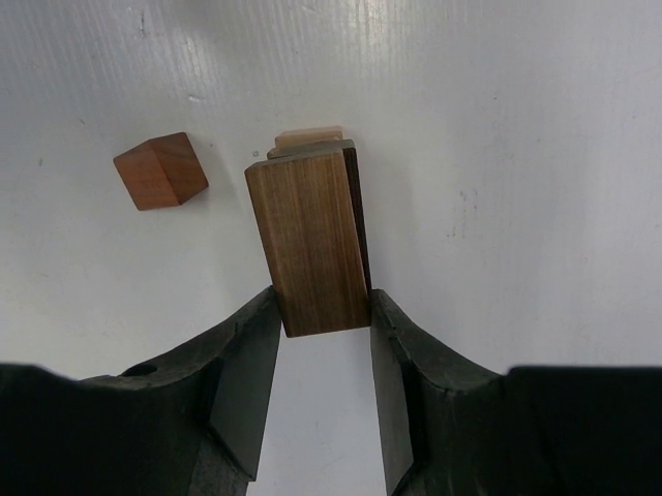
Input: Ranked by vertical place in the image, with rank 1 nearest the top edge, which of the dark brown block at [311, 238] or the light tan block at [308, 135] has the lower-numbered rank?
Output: The light tan block.
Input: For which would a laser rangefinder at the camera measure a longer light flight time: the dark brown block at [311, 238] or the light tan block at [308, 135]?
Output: The light tan block.
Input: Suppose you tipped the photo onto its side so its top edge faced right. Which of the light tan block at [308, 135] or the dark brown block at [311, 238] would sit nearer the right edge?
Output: The light tan block.
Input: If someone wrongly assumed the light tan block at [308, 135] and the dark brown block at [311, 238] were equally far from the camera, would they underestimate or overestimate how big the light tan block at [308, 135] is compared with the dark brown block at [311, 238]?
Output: Underestimate.
